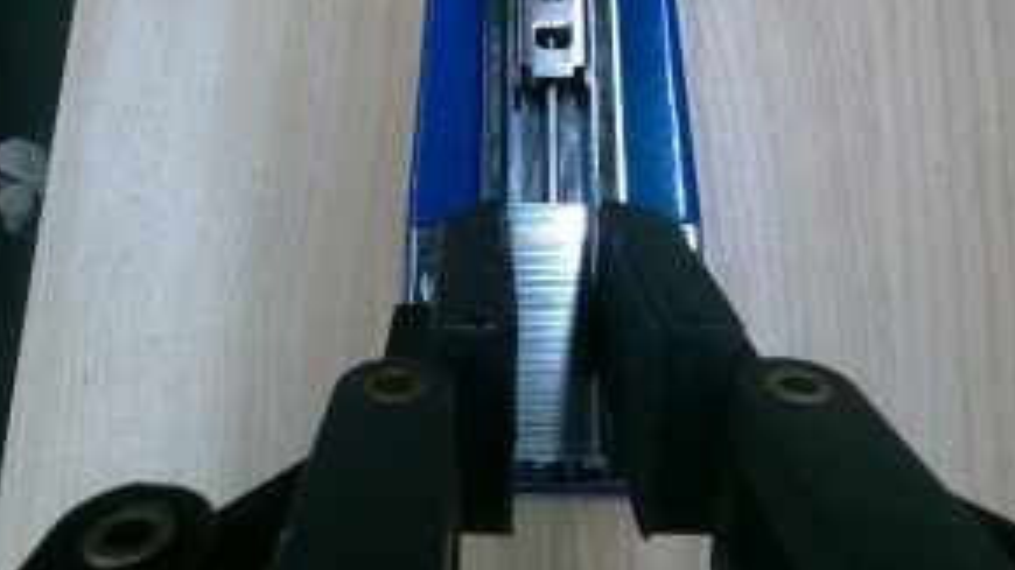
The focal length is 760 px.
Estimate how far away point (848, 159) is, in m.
0.155
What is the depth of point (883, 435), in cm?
6.3
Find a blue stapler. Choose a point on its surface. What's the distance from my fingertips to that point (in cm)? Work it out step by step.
Where the fingertips would meet: pixel (548, 260), depth: about 11.2 cm
Blue stapler: pixel (554, 120), depth: about 13.5 cm
Forward = object depth - fingertip depth = 13.5 - 11.2 = 2.3 cm
Right of the fingertips: about 0.3 cm
Down from the fingertips: about -2.3 cm
Distance = sqrt(forward^2 + right^2 + down^2) = sqrt(2.3^2 + 0.3^2 + (-2.3)^2) = 3.3 cm
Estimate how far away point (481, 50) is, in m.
0.149
